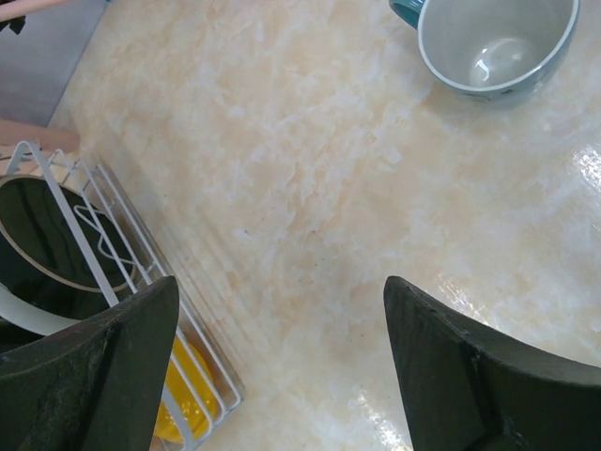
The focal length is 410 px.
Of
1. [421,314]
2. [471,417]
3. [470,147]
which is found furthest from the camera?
[470,147]

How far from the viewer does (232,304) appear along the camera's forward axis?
1.503 feet

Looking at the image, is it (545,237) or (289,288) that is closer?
(545,237)

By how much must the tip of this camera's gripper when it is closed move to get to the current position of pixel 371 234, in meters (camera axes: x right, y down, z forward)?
(0.072, -0.013, 0.226)

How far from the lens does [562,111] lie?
299 mm

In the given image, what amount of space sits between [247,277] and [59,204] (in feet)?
0.710

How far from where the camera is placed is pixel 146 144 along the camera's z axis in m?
0.527

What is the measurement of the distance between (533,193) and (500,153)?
1.55 inches

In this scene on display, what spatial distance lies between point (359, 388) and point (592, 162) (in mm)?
267

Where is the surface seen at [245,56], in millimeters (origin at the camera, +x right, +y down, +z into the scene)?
(-60, -184, 443)

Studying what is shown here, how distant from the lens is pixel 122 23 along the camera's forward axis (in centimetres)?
54.9

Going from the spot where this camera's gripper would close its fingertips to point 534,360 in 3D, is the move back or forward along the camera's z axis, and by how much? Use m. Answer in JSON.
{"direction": "back", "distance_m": 0.072}

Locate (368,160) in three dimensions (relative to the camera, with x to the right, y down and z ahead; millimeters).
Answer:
(62, -60, 375)

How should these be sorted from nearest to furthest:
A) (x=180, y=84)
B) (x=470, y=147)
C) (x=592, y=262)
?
(x=592, y=262) < (x=470, y=147) < (x=180, y=84)

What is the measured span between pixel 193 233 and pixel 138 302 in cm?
38.5

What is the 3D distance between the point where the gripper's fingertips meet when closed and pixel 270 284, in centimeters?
28.6

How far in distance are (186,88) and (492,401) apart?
1.615 feet

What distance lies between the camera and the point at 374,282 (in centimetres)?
37.4

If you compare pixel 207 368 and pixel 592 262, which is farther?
pixel 207 368

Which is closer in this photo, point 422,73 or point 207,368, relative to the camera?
point 422,73

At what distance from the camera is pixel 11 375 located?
6.2 cm

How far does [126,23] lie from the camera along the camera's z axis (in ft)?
1.785

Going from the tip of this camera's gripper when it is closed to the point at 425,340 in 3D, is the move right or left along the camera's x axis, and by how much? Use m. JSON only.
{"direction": "right", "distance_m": 0.039}

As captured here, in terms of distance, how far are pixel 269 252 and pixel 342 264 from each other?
3.36 inches

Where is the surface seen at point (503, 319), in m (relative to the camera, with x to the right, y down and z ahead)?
(0.160, 0.074, 0.321)

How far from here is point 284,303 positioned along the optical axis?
1.388 ft

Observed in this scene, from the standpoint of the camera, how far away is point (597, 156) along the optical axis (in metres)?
0.289
